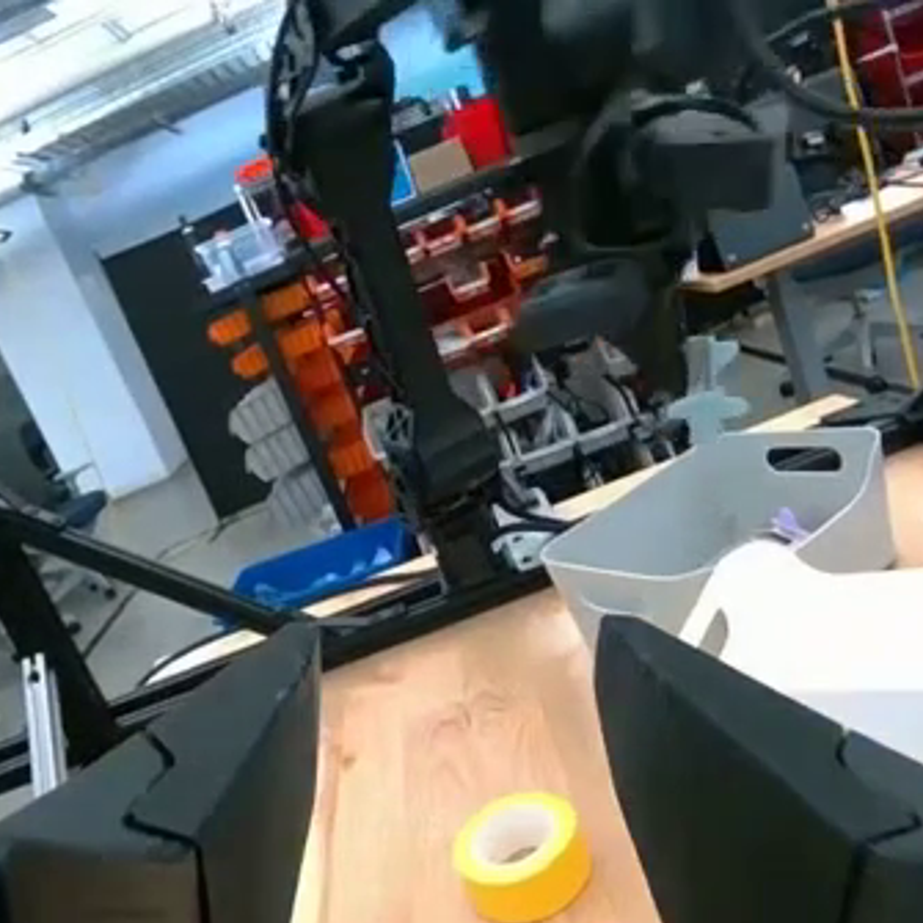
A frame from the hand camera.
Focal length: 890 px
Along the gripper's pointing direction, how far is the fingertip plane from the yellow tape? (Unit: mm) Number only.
224
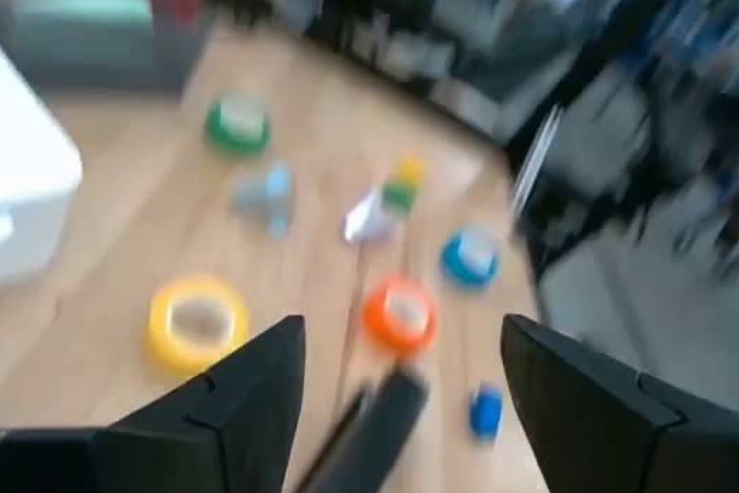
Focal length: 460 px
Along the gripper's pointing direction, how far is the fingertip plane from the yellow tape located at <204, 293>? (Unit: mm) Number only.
177
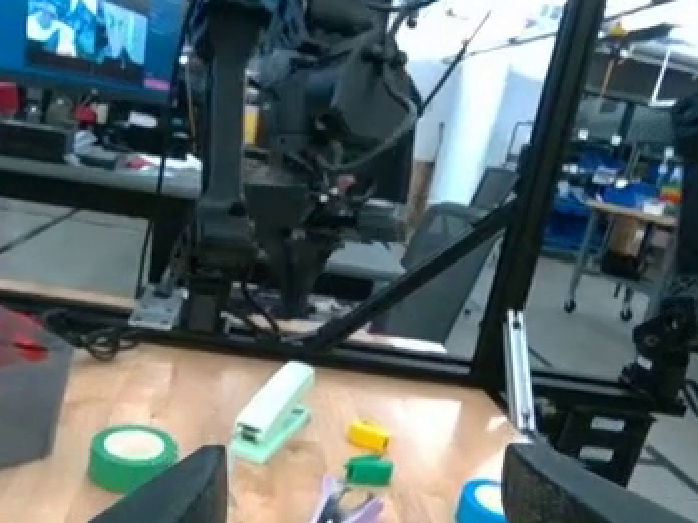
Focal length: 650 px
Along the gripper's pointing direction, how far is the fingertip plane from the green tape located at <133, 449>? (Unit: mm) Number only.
321
